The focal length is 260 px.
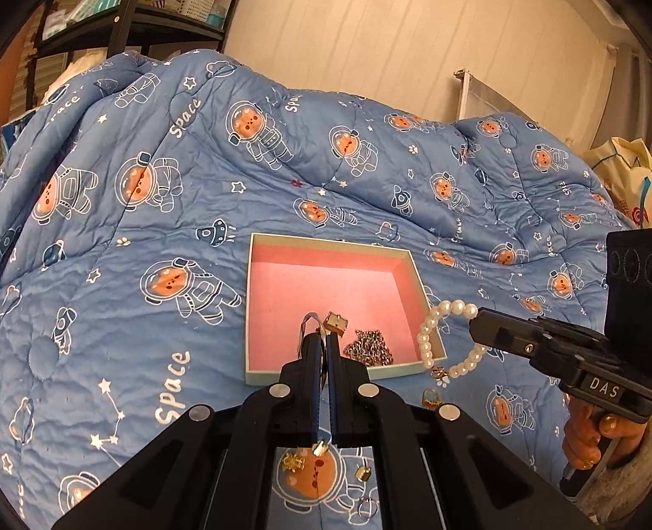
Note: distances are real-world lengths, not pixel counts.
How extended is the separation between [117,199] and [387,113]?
0.600m

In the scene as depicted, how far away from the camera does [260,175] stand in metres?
0.417

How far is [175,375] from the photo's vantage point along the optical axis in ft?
0.613

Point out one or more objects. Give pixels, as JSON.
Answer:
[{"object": "gold ring", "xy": [429, 398]}, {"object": "yellow bag", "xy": [631, 187]}, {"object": "white pearl bracelet", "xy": [436, 334]}, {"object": "silver chain", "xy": [368, 349]}]

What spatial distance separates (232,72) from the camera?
318 millimetres

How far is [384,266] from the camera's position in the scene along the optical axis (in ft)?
1.136

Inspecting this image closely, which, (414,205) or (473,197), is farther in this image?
(473,197)

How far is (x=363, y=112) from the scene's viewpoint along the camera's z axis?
51.5 centimetres

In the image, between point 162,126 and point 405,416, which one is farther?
point 162,126

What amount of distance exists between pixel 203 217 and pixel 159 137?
0.141 m

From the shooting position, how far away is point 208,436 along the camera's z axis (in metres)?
0.056

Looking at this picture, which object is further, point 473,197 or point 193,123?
point 473,197

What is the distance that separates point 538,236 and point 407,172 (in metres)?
0.362

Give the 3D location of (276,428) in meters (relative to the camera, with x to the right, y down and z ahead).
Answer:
(-0.015, 0.049, 0.067)

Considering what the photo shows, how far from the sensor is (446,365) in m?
0.280

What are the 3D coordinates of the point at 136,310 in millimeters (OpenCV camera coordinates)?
(-198, 46, 215)

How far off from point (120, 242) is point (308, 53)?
3.886ft

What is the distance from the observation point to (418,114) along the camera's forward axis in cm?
110.7
